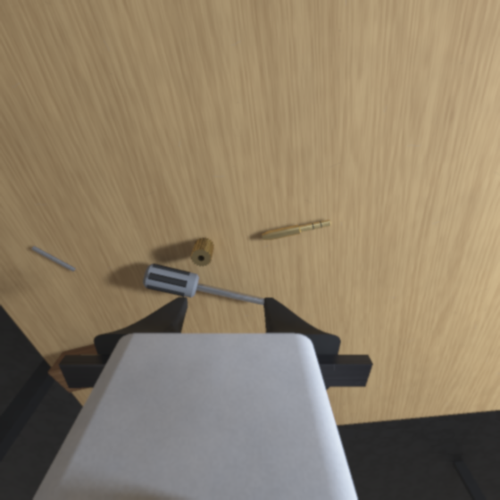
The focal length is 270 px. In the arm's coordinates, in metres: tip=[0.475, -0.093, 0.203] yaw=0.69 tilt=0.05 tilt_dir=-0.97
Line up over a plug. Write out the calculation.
Plug: pixel (294, 230)
Going straight down, the gripper lands at: (233, 222)
Error right in the image: about 0.057 m
Error up in the image: about -0.003 m
Image right, in the arm's axes = (cos(yaw), sin(yaw)) = (cos(0.69), sin(0.69)) = (0.771, 0.637)
Image up, in the arm's axes = (-sin(yaw), cos(yaw)) = (-0.637, 0.771)
Move = error right * image right + error up * image up = 0.057 * (0.771, 0.637) + (-0.003) * (-0.637, 0.771) = (0.046, 0.034) m
New position = tip + move = (0.475, -0.093) + (0.046, 0.034) = (0.521, -0.059) m
Distance to move = sqrt(0.046^2 + 0.034^2) = 0.057 m
Lined up before moving (within 0.02 m)? 0.057 >= 0.02, so no
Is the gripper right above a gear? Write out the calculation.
Gear: pixel (203, 252)
Going straight down, the gripper lands at: (233, 222)
Error right in the image: about -0.027 m
Error up in the image: about -0.018 m
Image right, in the arm's axes = (cos(yaw), sin(yaw)) = (cos(0.69), sin(0.69)) = (0.771, 0.637)
Image up, in the arm's axes = (-sin(yaw), cos(yaw)) = (-0.637, 0.771)
Move = error right * image right + error up * image up = -0.027 * (0.771, 0.637) + (-0.018) * (-0.637, 0.771) = (-0.009, -0.031) m
New position = tip + move = (0.475, -0.093) + (-0.009, -0.031) = (0.466, -0.124) m
Distance to move = sqrt((-0.009)^2 + (-0.031)^2) = 0.032 m
Lined up (within 0.02 m)? 0.032 >= 0.02, so no
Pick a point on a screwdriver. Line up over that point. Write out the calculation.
Screwdriver: pixel (187, 284)
Going straight down, the gripper lands at: (233, 222)
Error right in the image: about -0.045 m
Error up in the image: about -0.056 m
Image right, in the arm's axes = (cos(yaw), sin(yaw)) = (cos(0.69), sin(0.69)) = (0.771, 0.637)
Image up, in the arm's axes = (-sin(yaw), cos(yaw)) = (-0.637, 0.771)
Move = error right * image right + error up * image up = -0.045 * (0.771, 0.637) + (-0.056) * (-0.637, 0.771) = (0.001, -0.072) m
New position = tip + move = (0.475, -0.093) + (0.001, -0.072) = (0.476, -0.165) m
Distance to move = sqrt(0.001^2 + (-0.072)^2) = 0.072 m
Lined up before moving (within 0.02 m)? 0.072 >= 0.02, so no
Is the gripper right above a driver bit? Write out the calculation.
Driver bit: pixel (54, 258)
Going straight down, the gripper lands at: (233, 222)
Error right in the image: about -0.181 m
Error up in the image: about -0.040 m
Image right, in the arm's axes = (cos(yaw), sin(yaw)) = (cos(0.69), sin(0.69)) = (0.771, 0.637)
Image up, in the arm's axes = (-sin(yaw), cos(yaw)) = (-0.637, 0.771)
Move = error right * image right + error up * image up = -0.181 * (0.771, 0.637) + (-0.040) * (-0.637, 0.771) = (-0.114, -0.146) m
New position = tip + move = (0.475, -0.093) + (-0.114, -0.146) = (0.361, -0.239) m
Distance to move = sqrt((-0.114)^2 + (-0.146)^2) = 0.185 m
Lined up (within 0.02 m)? 0.185 >= 0.02, so no
